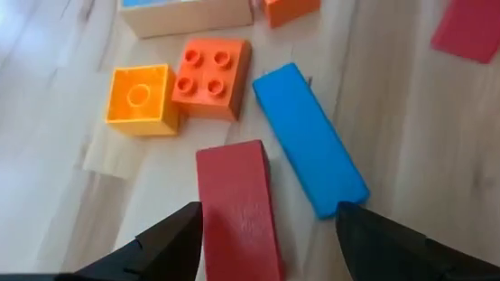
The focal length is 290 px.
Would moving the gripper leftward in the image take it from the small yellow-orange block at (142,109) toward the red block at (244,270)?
No.
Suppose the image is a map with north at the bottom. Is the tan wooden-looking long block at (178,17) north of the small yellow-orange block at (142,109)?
No.
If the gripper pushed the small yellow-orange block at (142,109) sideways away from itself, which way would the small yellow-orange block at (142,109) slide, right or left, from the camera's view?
Left.
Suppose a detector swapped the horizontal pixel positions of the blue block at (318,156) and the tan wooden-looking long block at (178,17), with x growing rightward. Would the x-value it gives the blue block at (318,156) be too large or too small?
Too small.
